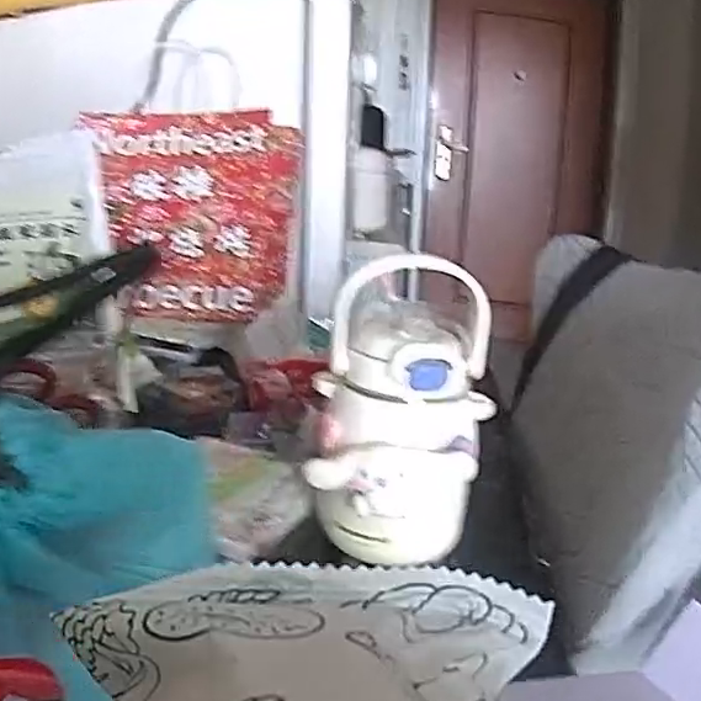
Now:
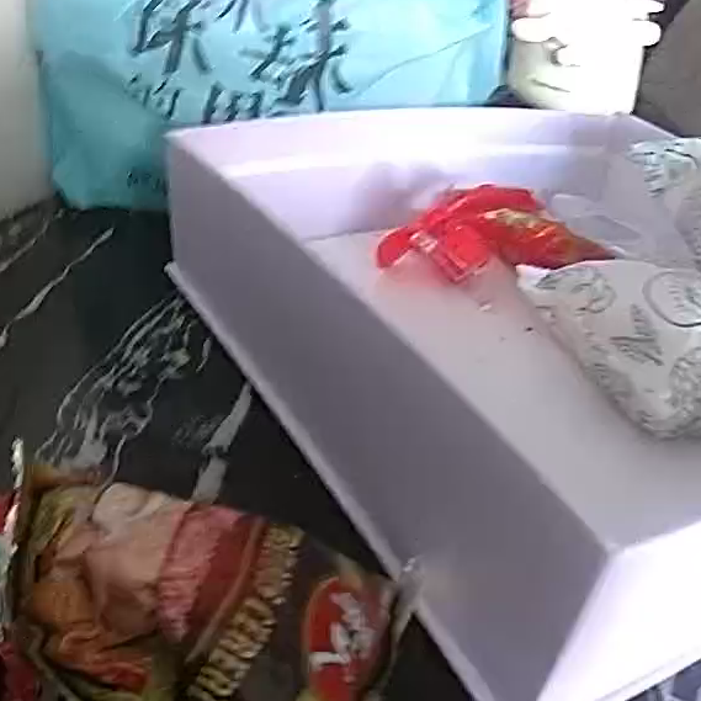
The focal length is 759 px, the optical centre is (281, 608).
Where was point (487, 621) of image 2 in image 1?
out of view
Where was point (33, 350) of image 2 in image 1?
out of view
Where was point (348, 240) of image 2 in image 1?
out of view
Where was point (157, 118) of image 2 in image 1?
out of view
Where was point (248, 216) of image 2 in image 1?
out of view
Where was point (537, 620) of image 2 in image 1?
out of view
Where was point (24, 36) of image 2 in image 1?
out of view
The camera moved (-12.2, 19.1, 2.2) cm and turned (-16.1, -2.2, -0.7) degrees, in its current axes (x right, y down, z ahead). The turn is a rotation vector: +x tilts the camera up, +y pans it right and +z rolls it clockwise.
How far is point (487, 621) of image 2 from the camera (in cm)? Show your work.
Match in image 1: out of view, so can't triangulate
Estimated depth: about 14.6 cm
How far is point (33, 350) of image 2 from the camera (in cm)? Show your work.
Match in image 1: out of view, so can't triangulate
Estimated depth: about 24.5 cm
